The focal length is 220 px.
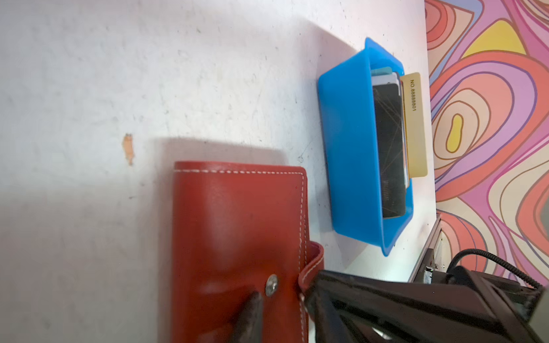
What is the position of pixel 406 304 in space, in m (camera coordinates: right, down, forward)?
(0.059, 0.055, 0.094)

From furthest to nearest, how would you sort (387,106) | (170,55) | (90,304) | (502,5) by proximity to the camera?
(502,5)
(387,106)
(170,55)
(90,304)

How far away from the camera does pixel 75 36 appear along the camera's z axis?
0.070 m

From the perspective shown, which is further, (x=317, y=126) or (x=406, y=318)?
(x=317, y=126)

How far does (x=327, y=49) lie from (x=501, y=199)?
2.128 feet

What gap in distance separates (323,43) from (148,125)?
145 mm

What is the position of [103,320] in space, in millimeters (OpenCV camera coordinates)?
(-52, 43, 70)

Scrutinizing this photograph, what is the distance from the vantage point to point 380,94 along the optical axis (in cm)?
15.8

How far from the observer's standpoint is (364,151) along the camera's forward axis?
13.9cm

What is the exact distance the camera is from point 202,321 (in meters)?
0.079

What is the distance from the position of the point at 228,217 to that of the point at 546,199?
0.744 metres

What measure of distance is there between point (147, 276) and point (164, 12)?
90mm

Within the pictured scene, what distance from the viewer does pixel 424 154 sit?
0.190 metres

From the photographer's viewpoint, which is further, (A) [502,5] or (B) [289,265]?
(A) [502,5]

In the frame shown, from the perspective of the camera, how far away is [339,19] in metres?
0.196

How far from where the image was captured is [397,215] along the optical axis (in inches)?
6.46

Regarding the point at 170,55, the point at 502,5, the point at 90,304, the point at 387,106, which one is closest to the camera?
the point at 90,304

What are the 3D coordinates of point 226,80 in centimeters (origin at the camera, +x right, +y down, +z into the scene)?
(-2.2, -3.9, 10.6)

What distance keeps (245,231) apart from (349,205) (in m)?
0.089

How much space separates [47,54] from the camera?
66 millimetres

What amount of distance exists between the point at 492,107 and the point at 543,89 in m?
0.086

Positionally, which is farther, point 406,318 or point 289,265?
point 289,265

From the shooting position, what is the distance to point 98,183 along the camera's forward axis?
7.1cm
